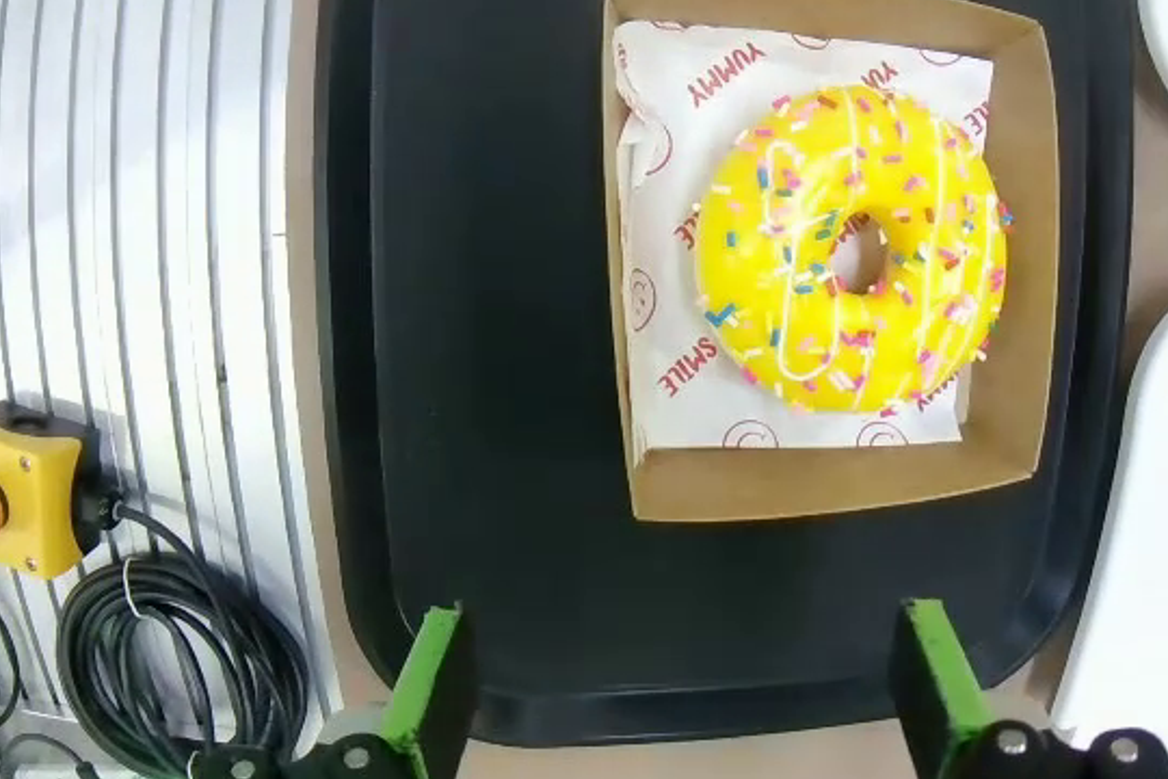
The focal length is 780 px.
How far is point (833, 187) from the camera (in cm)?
19.4
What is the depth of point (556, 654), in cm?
25.7
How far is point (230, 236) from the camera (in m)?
0.343
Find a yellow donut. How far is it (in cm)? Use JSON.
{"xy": [842, 152], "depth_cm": 19.2}
